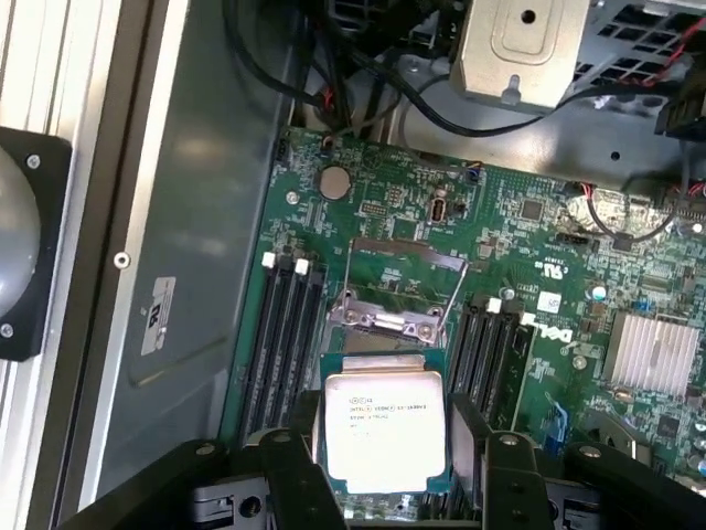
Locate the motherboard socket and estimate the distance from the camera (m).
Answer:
(381, 319), 0.264 m

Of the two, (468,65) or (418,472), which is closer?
(418,472)

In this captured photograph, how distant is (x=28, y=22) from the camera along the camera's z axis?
29.9 centimetres

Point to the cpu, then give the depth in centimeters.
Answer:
(384,431), 14.0 centimeters

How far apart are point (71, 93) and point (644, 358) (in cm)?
41.5

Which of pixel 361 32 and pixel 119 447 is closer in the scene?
pixel 119 447

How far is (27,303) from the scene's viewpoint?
301 mm

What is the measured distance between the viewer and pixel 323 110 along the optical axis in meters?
0.253

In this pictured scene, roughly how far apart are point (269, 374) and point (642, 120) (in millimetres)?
287

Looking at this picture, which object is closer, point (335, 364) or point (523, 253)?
point (335, 364)

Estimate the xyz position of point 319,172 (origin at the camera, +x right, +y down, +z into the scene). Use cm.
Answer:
(-2.0, -6.0, 26.7)

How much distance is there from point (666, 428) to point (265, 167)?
29.5cm

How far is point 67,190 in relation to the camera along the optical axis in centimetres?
30.4

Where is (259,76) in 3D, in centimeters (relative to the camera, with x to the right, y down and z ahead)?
(-4.2, -8.7, 19.4)

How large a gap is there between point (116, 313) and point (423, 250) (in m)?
0.185

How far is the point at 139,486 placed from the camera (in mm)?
87

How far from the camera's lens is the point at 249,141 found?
0.230 metres

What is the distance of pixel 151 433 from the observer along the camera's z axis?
18.3 centimetres

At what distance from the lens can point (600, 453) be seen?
99mm

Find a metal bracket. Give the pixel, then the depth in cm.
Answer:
[519, 50], 18.3 cm
